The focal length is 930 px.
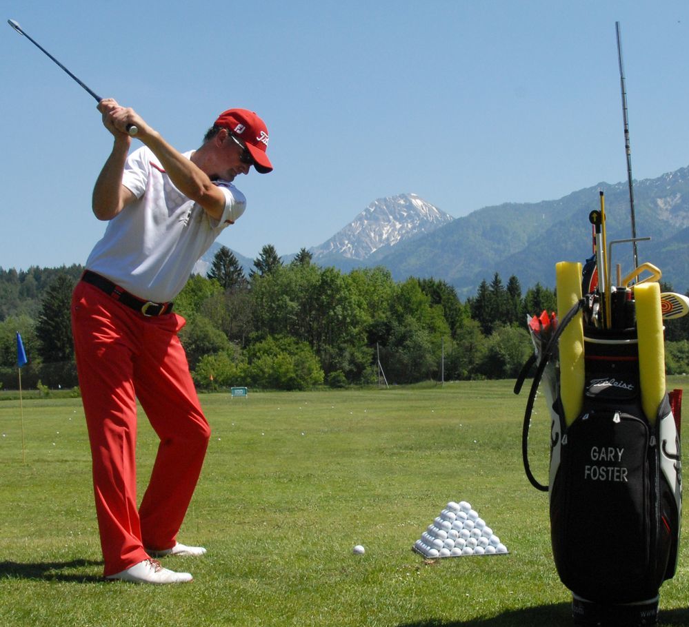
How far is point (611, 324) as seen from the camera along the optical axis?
3.70 meters

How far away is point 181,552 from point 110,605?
134 centimetres

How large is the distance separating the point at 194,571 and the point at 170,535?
54 cm

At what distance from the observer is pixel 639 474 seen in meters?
3.46

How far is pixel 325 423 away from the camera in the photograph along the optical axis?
25.2 metres

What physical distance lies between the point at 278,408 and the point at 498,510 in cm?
2667

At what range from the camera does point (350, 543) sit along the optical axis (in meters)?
5.98

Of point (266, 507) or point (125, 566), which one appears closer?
point (125, 566)

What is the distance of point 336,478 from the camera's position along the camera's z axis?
11.7m

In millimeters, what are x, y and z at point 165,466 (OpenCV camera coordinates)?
(-1030, 877, 5317)

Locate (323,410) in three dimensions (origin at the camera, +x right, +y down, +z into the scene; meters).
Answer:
(-0.78, 3.53, 33.69)

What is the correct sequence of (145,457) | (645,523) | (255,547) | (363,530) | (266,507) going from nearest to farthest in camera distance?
(645,523), (255,547), (363,530), (266,507), (145,457)

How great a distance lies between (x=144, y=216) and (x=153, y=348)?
2.45 ft

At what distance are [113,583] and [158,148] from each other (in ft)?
7.06

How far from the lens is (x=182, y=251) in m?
4.95

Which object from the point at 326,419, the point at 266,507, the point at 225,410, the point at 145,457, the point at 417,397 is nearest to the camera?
the point at 266,507

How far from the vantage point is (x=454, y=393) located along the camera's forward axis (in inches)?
2076

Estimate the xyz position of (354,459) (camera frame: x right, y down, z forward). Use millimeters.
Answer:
(166, 2340, 14852)

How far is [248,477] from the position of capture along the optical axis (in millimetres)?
11939

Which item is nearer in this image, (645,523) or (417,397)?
(645,523)

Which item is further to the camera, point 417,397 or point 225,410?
point 417,397

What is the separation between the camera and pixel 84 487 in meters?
10.9

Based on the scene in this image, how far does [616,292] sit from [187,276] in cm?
232
